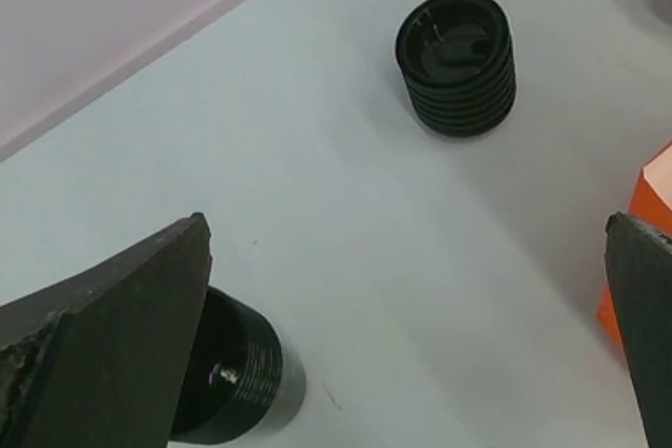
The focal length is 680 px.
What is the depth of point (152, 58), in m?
0.693
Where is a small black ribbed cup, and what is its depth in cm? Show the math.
Pixel: (454, 56)
Edge pixels: (403, 78), (511, 51)
Span in pixels = sqrt((511 - 403)**2 + (78 - 51)**2) = 111 px
Physical span ~ 8.5 cm
Distance = focal length * physical span / span in pixels = 680 * 8.5 / 111 = 52.1 cm
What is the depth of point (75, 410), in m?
0.091
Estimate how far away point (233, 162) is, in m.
0.617
